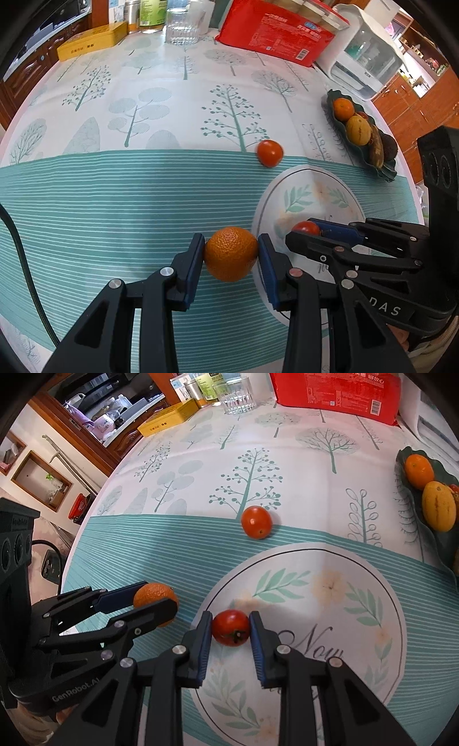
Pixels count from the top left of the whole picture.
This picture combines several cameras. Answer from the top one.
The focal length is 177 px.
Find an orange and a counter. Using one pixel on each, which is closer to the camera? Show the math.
Orange: pixel (231, 254), depth: about 10.2 cm
Counter: pixel (115, 200), depth: about 13.5 cm
Depths: 10.2 < 13.5
Closer to the camera: orange
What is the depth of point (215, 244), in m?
0.106
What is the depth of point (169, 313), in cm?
5.7
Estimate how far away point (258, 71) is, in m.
0.276
